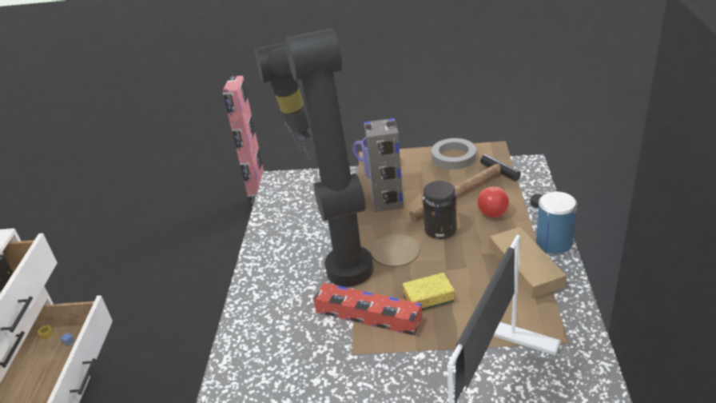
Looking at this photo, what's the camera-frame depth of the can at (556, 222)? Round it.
The depth is 4 feet.

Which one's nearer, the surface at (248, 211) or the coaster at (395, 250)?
That would be the coaster at (395, 250).

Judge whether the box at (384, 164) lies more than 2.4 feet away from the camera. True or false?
True

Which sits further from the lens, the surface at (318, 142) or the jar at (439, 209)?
The jar at (439, 209), by depth.

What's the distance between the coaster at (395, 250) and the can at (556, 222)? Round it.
Best guess: 1 foot.

